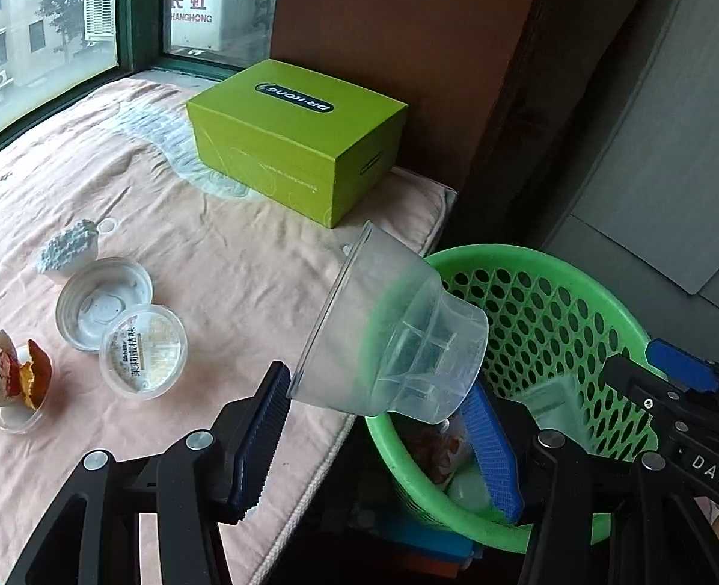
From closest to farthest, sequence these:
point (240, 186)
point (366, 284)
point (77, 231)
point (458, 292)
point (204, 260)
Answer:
point (366, 284)
point (77, 231)
point (204, 260)
point (458, 292)
point (240, 186)

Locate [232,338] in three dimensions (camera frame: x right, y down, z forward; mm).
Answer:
(-97, 36, 272)

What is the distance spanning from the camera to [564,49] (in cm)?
47.3

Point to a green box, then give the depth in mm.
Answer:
(301,138), 305 mm

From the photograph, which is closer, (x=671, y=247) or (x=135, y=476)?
(x=135, y=476)

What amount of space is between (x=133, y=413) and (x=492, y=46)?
458mm

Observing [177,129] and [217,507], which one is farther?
[177,129]

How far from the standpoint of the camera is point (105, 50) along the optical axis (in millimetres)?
525

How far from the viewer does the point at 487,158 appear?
42.9cm

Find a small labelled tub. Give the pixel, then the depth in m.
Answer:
[145,354], 0.221 m

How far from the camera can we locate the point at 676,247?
20.30 inches

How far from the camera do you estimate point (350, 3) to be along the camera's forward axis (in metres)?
0.324

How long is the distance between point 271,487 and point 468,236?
2.542 feet

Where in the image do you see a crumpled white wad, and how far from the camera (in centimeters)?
(67, 246), 23.0 centimeters

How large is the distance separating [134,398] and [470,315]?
0.213 meters

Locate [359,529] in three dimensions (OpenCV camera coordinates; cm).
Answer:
(-0.2, 27.9, 37.1)

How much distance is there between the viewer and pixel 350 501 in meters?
0.393

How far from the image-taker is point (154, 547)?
0.546 ft

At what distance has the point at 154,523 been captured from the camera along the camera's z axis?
17.7cm

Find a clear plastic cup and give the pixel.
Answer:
(391, 330)

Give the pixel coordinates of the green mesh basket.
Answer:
(553,300)

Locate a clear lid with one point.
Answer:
[103,300]

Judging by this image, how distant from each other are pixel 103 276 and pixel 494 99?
0.426 metres
